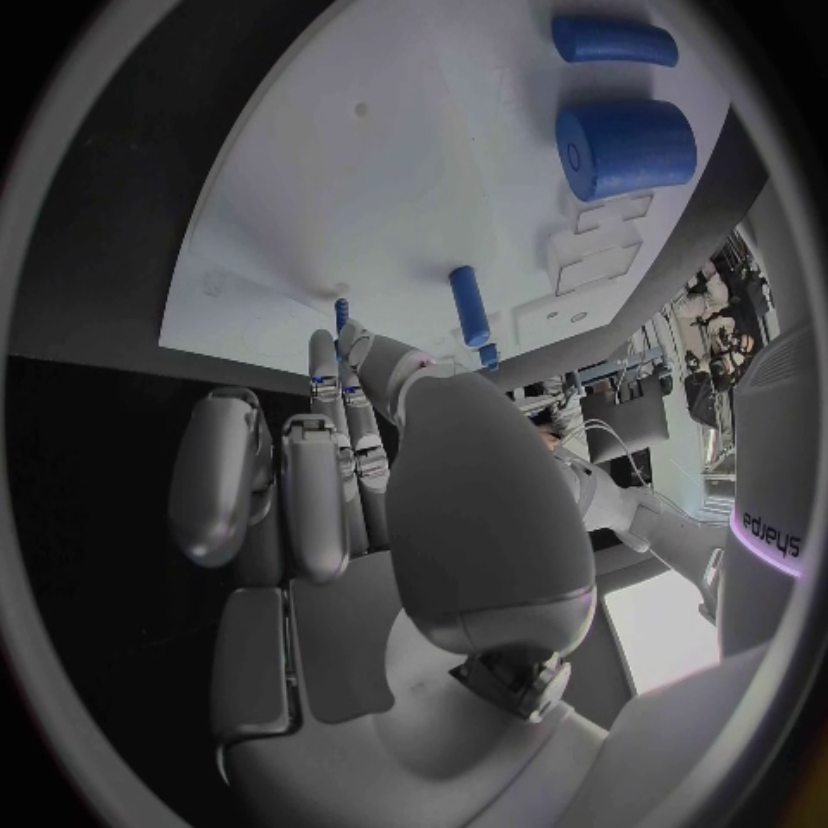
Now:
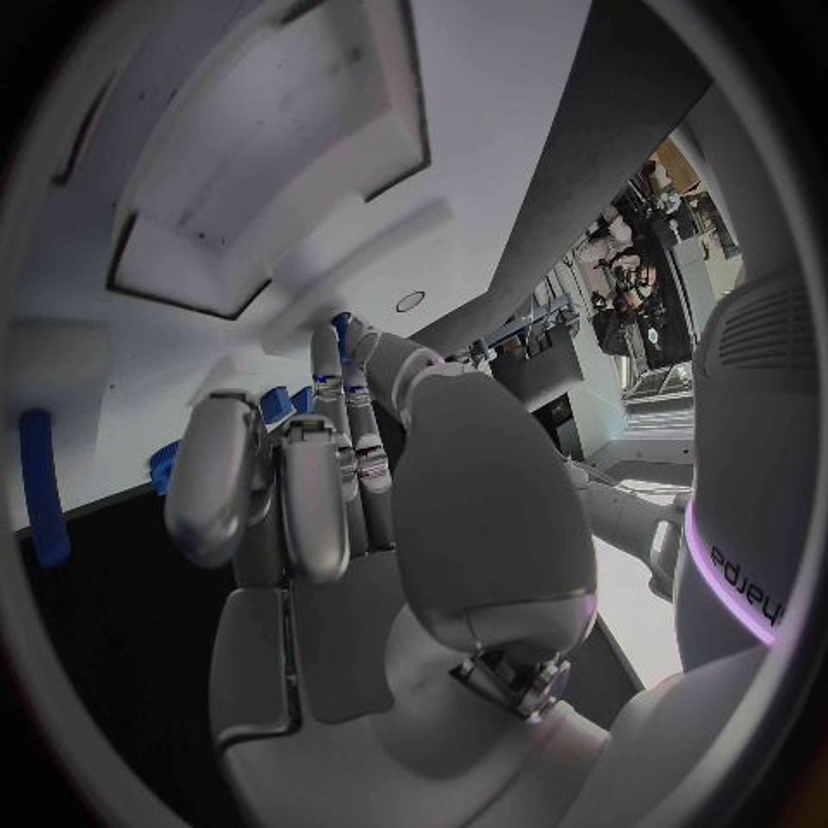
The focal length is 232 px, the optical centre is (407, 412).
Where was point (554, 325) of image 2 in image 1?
[647, 375]
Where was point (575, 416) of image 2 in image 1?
[653, 480]
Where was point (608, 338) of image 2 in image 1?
[697, 404]
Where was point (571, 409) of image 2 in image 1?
[651, 472]
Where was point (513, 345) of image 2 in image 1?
[604, 387]
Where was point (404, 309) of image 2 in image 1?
[570, 321]
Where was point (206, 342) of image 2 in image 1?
[505, 298]
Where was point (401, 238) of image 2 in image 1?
[592, 286]
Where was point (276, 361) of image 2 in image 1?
[507, 325]
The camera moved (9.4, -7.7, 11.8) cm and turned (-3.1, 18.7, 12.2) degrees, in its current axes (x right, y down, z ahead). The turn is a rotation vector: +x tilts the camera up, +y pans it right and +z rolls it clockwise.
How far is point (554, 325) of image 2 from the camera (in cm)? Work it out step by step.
In image 1: (647, 375)
Lens distortion: too large to triangulate
Depth by eye ≈ 128.3 cm
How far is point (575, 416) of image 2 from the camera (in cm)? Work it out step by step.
In image 1: (653, 480)
Lens distortion: too large to triangulate
Depth by eye ≈ 253.8 cm
